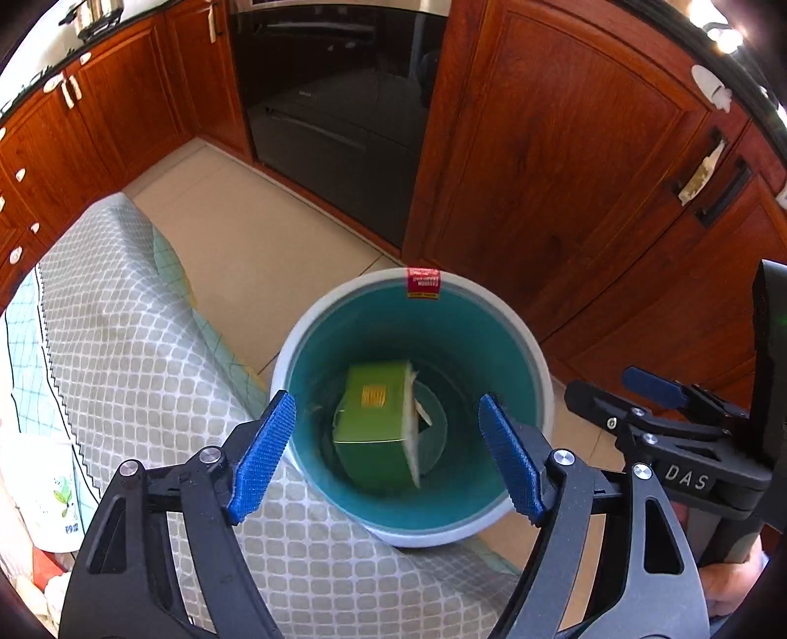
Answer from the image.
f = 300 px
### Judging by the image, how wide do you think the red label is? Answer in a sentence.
I'd estimate 0.032 meters.

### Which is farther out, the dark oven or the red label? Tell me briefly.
The dark oven, I'd say.

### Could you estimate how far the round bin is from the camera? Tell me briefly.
Somewhere near 0.252 meters.

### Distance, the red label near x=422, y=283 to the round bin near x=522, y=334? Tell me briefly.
Looks like 0.103 meters.

